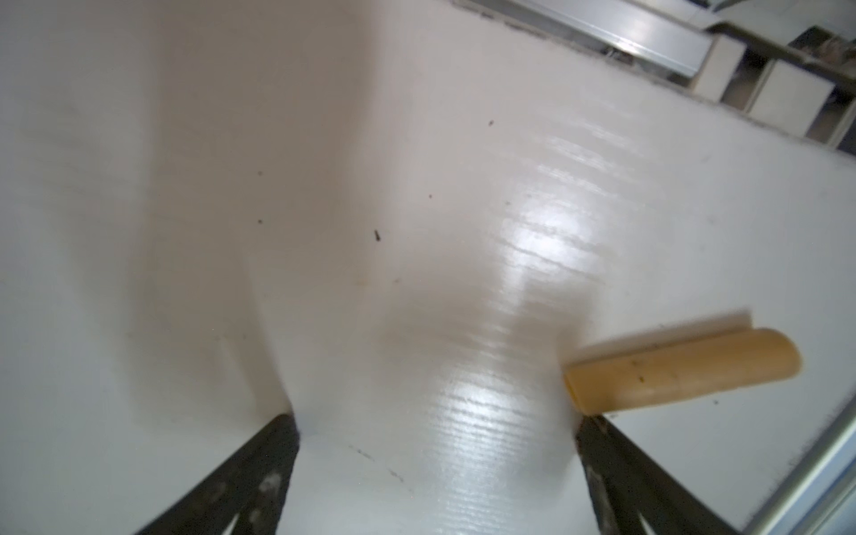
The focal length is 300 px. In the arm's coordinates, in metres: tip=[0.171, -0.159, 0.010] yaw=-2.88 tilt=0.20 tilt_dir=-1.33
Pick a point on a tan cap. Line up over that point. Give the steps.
Tan cap: pixel (681, 370)
Spot straight below the gripper: (435, 423)
Gap right in the picture ≈ 0.068 m
Gap up in the picture ≈ 0.024 m
Picture right, in the arm's axes = (cos(yaw), sin(yaw)) = (cos(-2.88), sin(-2.88)) = (-0.966, -0.259)
Picture up, in the arm's axes = (-sin(yaw), cos(yaw)) = (0.259, -0.966)
Move = gap right * picture right + gap up * picture up = 0.068 * (-0.966, -0.259) + 0.024 * (0.259, -0.966) = (-0.059, -0.041) m
New position = tip + move = (0.171, -0.159) + (-0.059, -0.041) = (0.112, -0.200) m
Distance to move = sqrt((-0.059)^2 + (-0.041)^2) = 0.072 m
Lined up before moving (within 0.02 m)? 0.072 >= 0.02, so no
